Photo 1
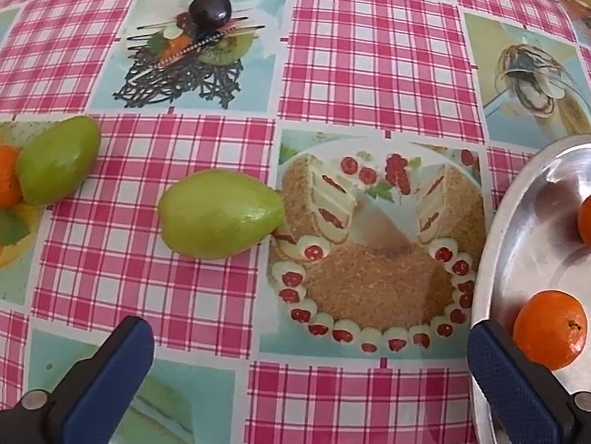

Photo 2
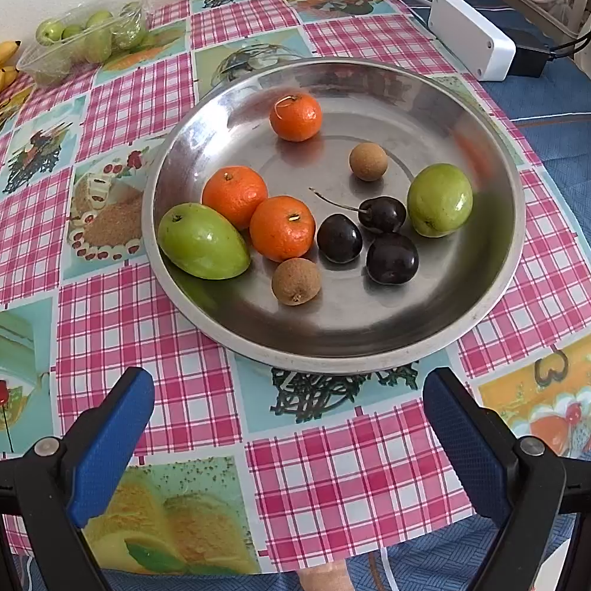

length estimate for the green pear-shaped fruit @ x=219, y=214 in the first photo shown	5.5 centimeters.
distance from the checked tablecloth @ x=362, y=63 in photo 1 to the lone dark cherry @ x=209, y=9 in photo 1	10.4 centimeters.
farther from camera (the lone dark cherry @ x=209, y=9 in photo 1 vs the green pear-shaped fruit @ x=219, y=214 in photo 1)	The lone dark cherry.
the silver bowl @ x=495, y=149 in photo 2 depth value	20.0 centimeters.
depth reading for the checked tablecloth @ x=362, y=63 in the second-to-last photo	22.4 centimeters.
